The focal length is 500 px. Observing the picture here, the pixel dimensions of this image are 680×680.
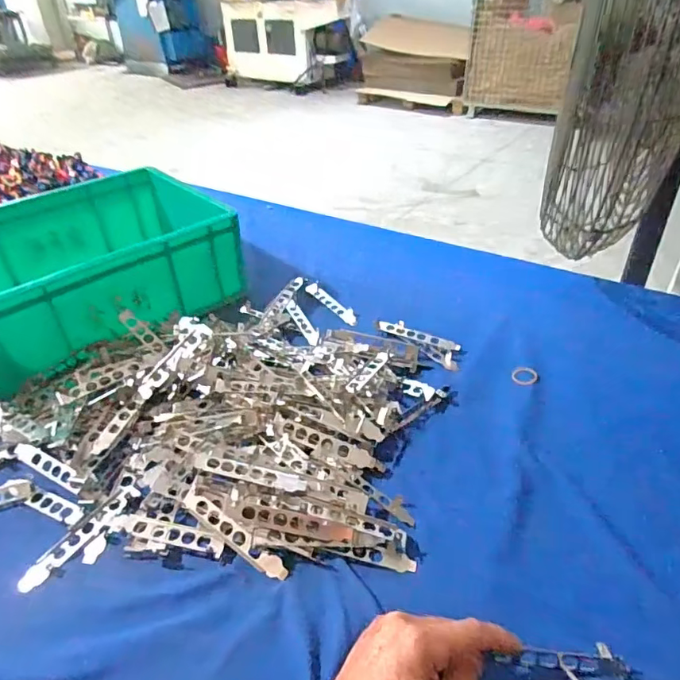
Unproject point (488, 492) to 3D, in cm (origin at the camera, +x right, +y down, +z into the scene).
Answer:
(15.0, 15.4, 50.5)

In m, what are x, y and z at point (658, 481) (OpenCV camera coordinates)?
(0.316, 0.140, 0.497)

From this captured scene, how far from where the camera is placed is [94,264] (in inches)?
25.21

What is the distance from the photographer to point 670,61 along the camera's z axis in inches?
24.62

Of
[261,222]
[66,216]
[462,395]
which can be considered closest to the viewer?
[462,395]

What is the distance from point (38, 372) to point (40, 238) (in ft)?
0.991

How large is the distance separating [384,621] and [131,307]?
524mm

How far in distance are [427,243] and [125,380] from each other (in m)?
0.615

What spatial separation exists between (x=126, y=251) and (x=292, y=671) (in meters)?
0.524

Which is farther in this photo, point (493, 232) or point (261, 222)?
point (493, 232)

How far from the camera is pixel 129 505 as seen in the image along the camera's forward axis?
0.502 metres

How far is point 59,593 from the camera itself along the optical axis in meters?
0.443

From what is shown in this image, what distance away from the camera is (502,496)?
500 millimetres

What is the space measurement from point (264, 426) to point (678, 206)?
90.8 centimetres

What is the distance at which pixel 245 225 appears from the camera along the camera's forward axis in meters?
1.011

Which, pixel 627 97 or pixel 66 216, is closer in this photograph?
pixel 627 97

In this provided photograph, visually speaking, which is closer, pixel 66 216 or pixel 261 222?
pixel 66 216

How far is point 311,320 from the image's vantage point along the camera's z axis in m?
0.752

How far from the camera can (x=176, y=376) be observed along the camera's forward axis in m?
0.612

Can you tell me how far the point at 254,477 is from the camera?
487mm

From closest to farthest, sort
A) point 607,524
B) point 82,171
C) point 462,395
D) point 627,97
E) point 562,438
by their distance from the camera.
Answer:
point 607,524, point 562,438, point 462,395, point 627,97, point 82,171

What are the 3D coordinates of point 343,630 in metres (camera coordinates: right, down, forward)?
(0.003, 0.235, 0.405)

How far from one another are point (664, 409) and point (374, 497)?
360 millimetres
